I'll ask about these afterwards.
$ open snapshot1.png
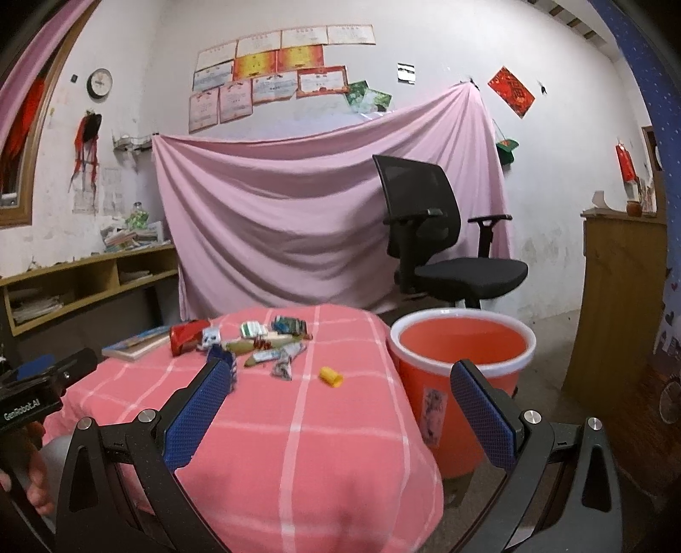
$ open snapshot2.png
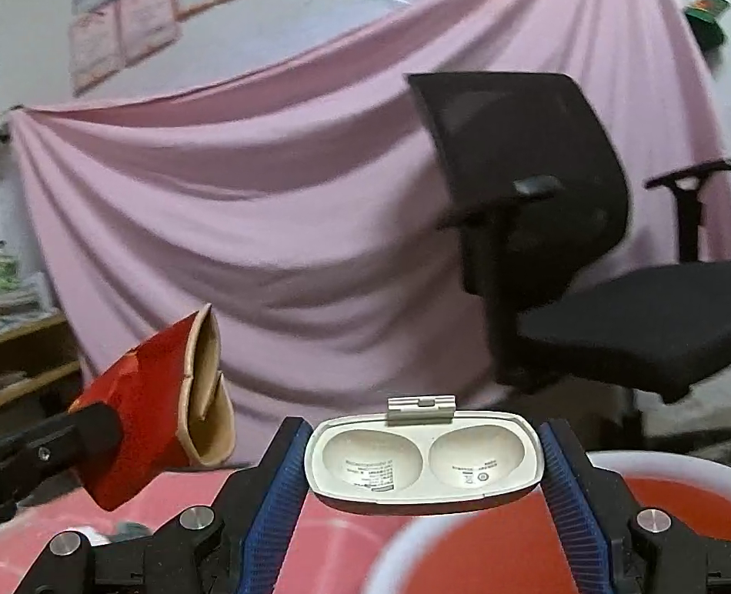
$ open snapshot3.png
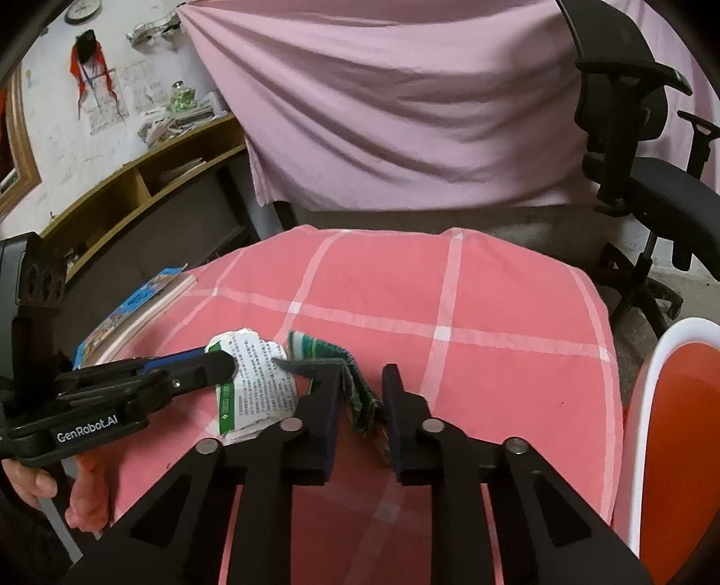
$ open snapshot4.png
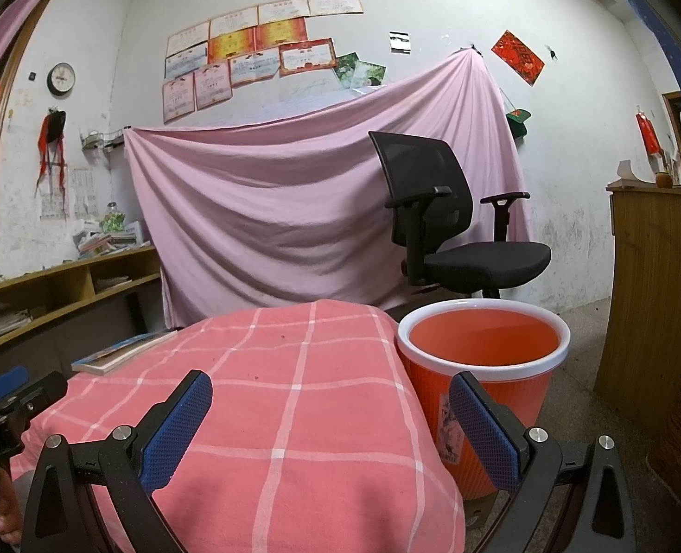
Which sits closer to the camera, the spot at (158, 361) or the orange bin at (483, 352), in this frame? the spot at (158, 361)
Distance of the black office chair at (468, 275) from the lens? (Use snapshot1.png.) around 75.8 centimeters
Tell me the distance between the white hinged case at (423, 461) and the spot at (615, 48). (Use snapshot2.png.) around 119.9 centimeters
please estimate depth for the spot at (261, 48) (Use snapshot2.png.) around 108.7 centimeters
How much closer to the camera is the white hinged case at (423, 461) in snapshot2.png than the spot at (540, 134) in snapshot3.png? 45.5 centimeters
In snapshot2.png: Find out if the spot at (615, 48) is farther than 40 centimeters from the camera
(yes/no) yes
